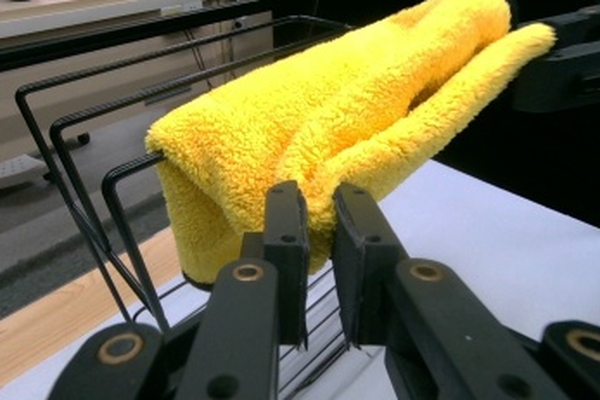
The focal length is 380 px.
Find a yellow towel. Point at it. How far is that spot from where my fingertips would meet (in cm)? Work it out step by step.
Where the fingertips would meet: at (309, 217), depth ≈ 11.4 cm
Yellow towel: at (341, 115), depth ≈ 12.6 cm
Ahead = object depth − fingertip depth = 12.6 − 11.4 = 1.2 cm
Right of the fingertips ≈ 1.2 cm
Down from the fingertips ≈ -3.3 cm
Distance = √(ahead² + right² + down²) = √(1.2² + 1.2² + (-3.3)²) = 3.7 cm
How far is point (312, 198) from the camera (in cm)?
10.9
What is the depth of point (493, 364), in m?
0.046
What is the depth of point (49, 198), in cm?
155.1
